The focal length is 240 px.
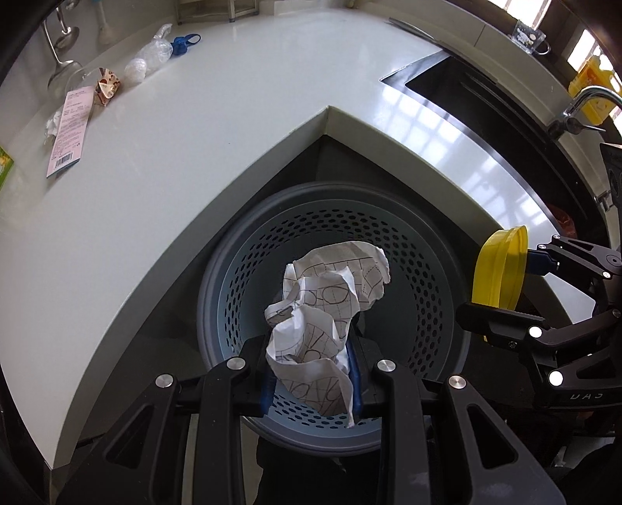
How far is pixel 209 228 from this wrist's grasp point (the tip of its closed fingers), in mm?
96

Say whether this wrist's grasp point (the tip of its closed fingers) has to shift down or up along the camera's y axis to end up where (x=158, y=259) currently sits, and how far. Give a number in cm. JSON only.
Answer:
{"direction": "up", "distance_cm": 3.5}

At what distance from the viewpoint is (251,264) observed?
26.4cm

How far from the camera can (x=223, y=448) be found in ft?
0.13

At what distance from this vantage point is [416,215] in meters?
0.23

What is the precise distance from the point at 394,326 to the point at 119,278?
13.70 inches

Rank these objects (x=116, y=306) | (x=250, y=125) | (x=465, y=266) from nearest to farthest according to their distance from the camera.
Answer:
(x=116, y=306) → (x=250, y=125) → (x=465, y=266)

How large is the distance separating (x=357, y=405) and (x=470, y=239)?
206 mm

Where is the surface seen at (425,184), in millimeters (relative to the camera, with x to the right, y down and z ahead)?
(101, -67, 186)

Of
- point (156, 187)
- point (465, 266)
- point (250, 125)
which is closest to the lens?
point (156, 187)

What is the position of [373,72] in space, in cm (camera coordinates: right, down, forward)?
(7.6, -22.6, 21.4)

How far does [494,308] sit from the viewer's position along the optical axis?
3.64 inches

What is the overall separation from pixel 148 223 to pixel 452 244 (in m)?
0.28

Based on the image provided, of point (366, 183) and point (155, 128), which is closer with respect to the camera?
point (155, 128)

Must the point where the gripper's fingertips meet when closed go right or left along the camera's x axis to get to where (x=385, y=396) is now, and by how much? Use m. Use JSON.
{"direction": "right", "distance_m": 0.024}

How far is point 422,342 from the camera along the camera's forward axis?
0.26 metres

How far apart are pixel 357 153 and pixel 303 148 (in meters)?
0.06

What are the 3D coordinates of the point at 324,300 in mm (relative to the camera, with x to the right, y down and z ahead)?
(5, 14, 83)

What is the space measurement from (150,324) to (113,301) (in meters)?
0.07

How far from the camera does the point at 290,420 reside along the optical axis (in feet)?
0.62

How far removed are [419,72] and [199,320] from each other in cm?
40.9

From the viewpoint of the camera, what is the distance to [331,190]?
228 millimetres

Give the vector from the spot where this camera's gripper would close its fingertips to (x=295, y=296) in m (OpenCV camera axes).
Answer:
(-0.006, -0.021, -0.044)

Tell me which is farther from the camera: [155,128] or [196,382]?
[155,128]

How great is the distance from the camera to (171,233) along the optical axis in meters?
0.13

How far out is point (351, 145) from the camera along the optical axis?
0.677ft

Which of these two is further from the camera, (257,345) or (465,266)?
(465,266)
